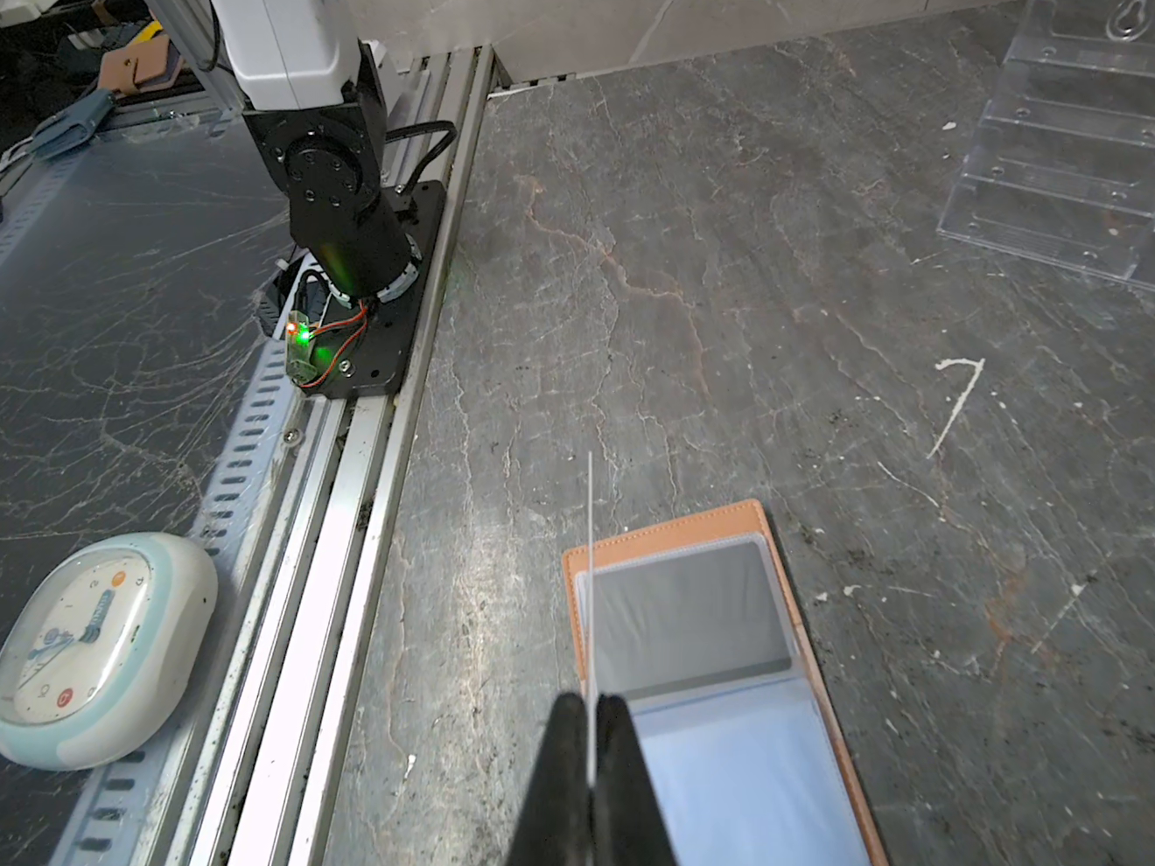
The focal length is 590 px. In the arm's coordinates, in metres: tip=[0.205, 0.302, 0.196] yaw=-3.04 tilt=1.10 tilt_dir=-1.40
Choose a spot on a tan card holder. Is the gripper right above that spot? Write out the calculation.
Tan card holder: at (773, 562)
Spot straight below the gripper: (651, 793)
Offset right in the picture: about 0.064 m
Offset up in the picture: about 0.082 m
Picture right, in the arm's axes = (cos(yaw), sin(yaw)) = (cos(-3.04), sin(-3.04)) = (-0.995, -0.101)
Picture up, in the arm's axes = (-sin(yaw), cos(yaw)) = (0.101, -0.995)
Move = offset right * picture right + offset up * picture up = 0.064 * (-0.995, -0.101) + 0.082 * (0.101, -0.995) = (-0.055, -0.088) m
Goal = tip + move = (0.205, 0.302) + (-0.055, -0.088) = (0.150, 0.214) m
Distance to move = sqrt((-0.055)^2 + (-0.088)^2) = 0.104 m
Lined up (within 0.02 m)? 0.104 >= 0.02, so no
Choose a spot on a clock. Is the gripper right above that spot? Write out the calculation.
Clock: at (97, 653)
Spot straight below the gripper: (651, 793)
Offset right in the picture: about -0.261 m
Offset up in the picture: about 0.056 m
Picture right, in the arm's axes = (cos(yaw), sin(yaw)) = (cos(-3.04), sin(-3.04)) = (-0.995, -0.101)
Picture up, in the arm's axes = (-sin(yaw), cos(yaw)) = (0.101, -0.995)
Move = offset right * picture right + offset up * picture up = -0.261 * (-0.995, -0.101) + 0.056 * (0.101, -0.995) = (0.265, -0.029) m
Goal = tip + move = (0.205, 0.302) + (0.265, -0.029) = (0.470, 0.273) m
Distance to move = sqrt(0.265^2 + (-0.029)^2) = 0.267 m
Lined up (within 0.02 m)? 0.267 >= 0.02, so no
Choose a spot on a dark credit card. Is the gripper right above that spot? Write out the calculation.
Dark credit card: at (692, 617)
Spot straight below the gripper: (651, 793)
Offset right in the picture: about 0.023 m
Offset up in the picture: about 0.062 m
Picture right, in the arm's axes = (cos(yaw), sin(yaw)) = (cos(-3.04), sin(-3.04)) = (-0.995, -0.101)
Picture up, in the arm's axes = (-sin(yaw), cos(yaw)) = (0.101, -0.995)
Move = offset right * picture right + offset up * picture up = 0.023 * (-0.995, -0.101) + 0.062 * (0.101, -0.995) = (-0.017, -0.064) m
Goal = tip + move = (0.205, 0.302) + (-0.017, -0.064) = (0.188, 0.238) m
Distance to move = sqrt((-0.017)^2 + (-0.064)^2) = 0.066 m
Lined up (within 0.02 m)? 0.066 >= 0.02, so no
